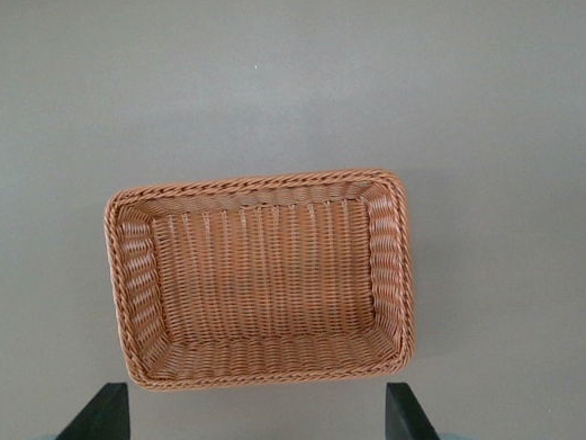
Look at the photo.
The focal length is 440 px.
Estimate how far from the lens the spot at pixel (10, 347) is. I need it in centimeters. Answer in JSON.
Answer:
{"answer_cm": 56.9}
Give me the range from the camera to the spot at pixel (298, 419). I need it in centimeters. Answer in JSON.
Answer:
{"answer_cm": 58.4}
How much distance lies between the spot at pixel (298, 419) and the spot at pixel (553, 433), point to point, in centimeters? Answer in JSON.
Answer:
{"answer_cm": 34.8}
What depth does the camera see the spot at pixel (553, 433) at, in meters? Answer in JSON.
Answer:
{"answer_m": 0.588}
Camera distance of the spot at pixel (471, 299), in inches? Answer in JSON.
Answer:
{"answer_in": 22.4}
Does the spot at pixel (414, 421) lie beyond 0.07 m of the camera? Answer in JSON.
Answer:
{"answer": true}
